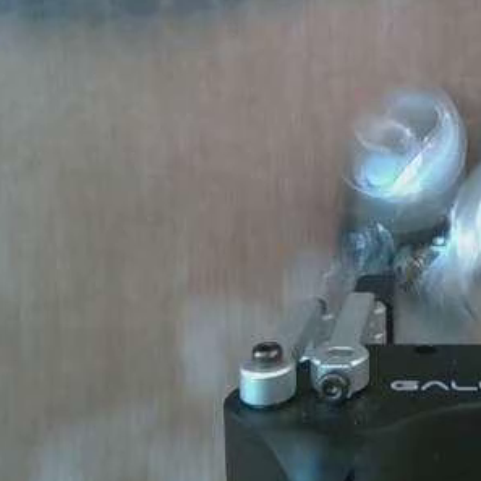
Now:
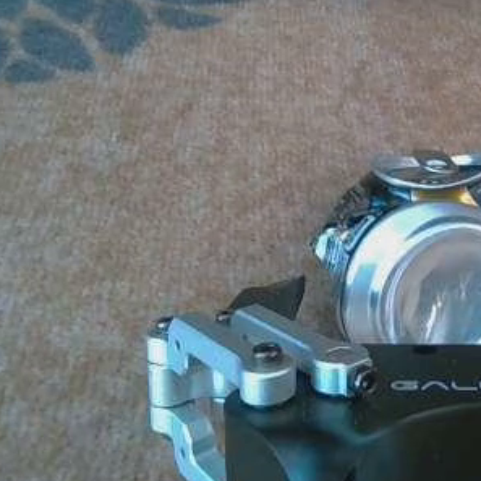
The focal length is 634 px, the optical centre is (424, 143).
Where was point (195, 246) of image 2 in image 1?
[296, 94]
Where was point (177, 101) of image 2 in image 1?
[276, 24]
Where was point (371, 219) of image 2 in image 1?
moved
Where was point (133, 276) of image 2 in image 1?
[259, 106]
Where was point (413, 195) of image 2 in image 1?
moved
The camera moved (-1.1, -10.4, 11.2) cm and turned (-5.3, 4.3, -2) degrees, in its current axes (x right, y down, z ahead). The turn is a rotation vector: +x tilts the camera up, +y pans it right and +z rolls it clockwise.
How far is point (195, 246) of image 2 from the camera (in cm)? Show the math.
In image 1: (296, 94)
Lens distortion: small
Without the rotation = (296, 94) rotated by (5.3, -4.3, 2) degrees = (247, 27)
Shift in y = 27 - 246 = -219 px
Pixels from centre = 27 - 143 = -116 px
Depth = (focal length * move down - pixels from centre * move ahead) / shift = (634 * (-10.4) - (-116) * 11.2) / (-219) = (-6593.6 - (-1299.2)) / (-219) = -5294.4 / (-219) = 24.2 cm
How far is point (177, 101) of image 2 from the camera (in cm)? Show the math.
In image 1: (276, 24)
Lens distortion: small
Without the rotation = (276, 24) rotated by (5.3, -4.3, 2) degrees = (226, -47)
Shift in y = -47 - 101 = -148 px
Pixels from centre = -47 - 143 = -190 px
Depth = (focal length * move down - pixels from centre * move ahead) / shift = (634 * (-10.4) - (-190) * 11.2) / (-148) = (-6593.6 - (-2128)) / (-148) = -4465.6 / (-148) = 30.2 cm
